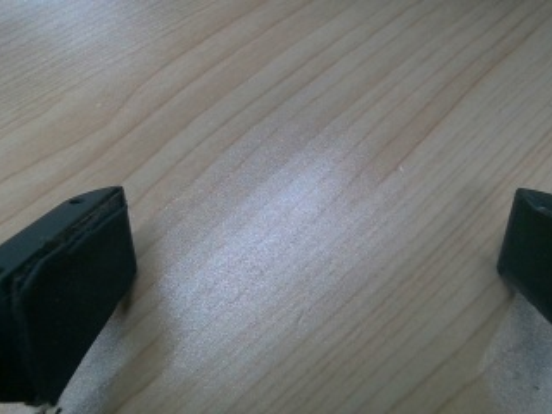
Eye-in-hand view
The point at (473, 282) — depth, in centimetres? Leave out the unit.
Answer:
9.4
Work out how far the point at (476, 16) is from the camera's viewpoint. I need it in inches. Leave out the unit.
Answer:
5.1
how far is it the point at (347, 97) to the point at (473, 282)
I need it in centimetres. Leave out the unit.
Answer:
6.5
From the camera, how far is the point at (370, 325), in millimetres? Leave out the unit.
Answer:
91
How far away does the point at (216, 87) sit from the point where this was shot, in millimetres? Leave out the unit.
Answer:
120
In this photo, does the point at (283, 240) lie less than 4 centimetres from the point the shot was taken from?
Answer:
no
